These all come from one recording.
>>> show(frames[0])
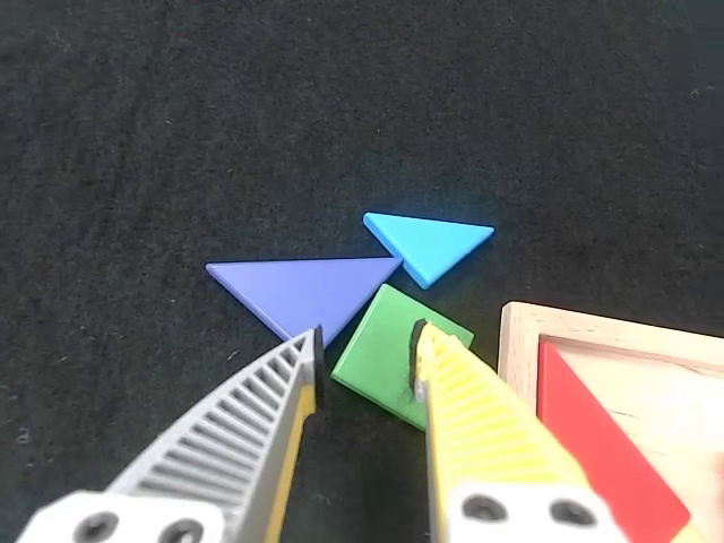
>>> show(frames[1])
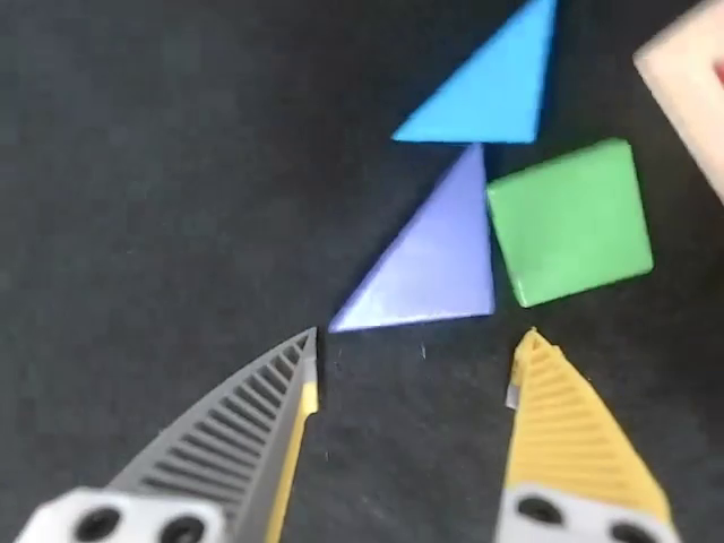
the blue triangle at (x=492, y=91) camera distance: 12.2 cm
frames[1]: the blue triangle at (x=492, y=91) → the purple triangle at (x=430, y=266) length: 4.7 cm
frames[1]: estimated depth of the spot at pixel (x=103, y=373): 17.3 cm
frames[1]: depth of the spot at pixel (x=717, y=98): 11.9 cm
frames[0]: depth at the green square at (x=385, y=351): 16.6 cm
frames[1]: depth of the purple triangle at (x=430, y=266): 14.1 cm
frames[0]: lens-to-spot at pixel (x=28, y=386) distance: 16.2 cm
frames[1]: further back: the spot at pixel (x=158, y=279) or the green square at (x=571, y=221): the spot at pixel (x=158, y=279)
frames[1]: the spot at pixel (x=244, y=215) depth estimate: 14.8 cm
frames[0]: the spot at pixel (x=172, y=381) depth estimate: 16.6 cm
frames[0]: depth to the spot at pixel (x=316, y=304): 17.3 cm
